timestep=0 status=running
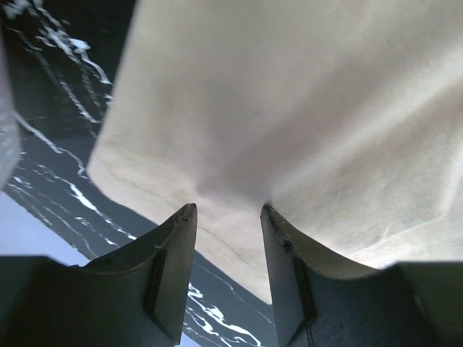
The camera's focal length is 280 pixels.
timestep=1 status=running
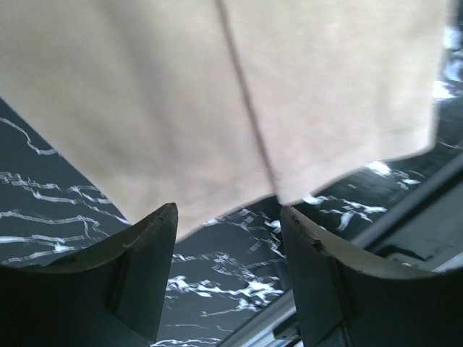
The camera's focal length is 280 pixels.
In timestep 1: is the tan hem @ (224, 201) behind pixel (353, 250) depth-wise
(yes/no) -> Yes
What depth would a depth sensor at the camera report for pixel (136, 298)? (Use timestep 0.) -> 6.1 centimeters
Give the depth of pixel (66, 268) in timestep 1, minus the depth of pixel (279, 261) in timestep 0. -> -4.3 centimeters
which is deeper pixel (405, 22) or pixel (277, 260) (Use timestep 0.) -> Pixel (277, 260)
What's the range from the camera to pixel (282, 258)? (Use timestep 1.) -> 26.0 centimeters
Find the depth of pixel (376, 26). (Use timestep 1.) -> 13.1 centimeters
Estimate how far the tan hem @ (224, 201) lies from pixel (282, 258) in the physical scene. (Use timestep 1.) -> 10.4 centimeters
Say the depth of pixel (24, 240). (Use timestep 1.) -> 18.6 centimeters
